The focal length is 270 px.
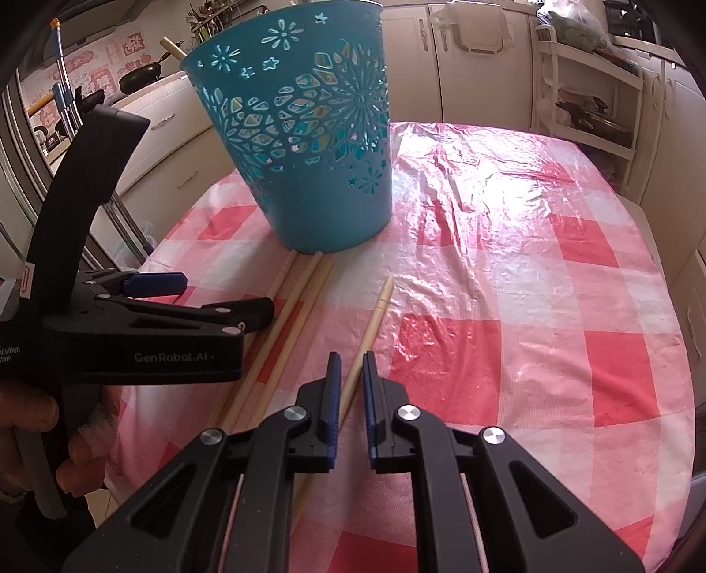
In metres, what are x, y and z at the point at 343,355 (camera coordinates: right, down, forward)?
(-0.005, 0.031, 0.138)

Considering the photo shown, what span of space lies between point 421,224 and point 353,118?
9.6 cm

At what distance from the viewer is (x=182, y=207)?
1.086 metres

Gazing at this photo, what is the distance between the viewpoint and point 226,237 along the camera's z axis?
0.772 feet

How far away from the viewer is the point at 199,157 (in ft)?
3.550

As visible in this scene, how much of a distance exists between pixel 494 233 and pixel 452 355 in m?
0.102

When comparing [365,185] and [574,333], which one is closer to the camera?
[574,333]

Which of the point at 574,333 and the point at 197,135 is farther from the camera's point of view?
the point at 197,135

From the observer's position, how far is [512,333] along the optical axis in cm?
12.4

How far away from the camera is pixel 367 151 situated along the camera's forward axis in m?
0.142

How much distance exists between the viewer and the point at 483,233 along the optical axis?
0.174 metres

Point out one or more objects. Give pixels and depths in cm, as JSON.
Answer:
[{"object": "cloth", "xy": [476, 185], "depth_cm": 21.4}]

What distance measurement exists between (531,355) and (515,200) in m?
0.144

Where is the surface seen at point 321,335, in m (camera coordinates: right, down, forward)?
(-0.017, 0.022, 0.149)

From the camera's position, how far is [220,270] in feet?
0.675

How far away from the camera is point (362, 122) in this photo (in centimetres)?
12.7

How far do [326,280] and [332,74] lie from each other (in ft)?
0.405
